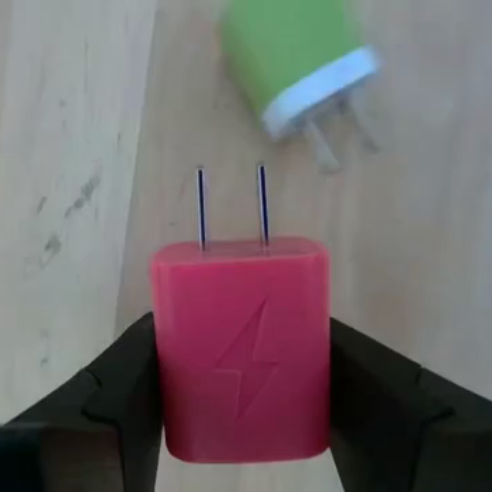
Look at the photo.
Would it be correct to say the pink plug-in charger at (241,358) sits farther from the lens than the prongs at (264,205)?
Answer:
no
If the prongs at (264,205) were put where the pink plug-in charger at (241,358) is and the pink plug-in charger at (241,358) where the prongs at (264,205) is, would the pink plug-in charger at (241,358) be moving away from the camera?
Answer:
yes
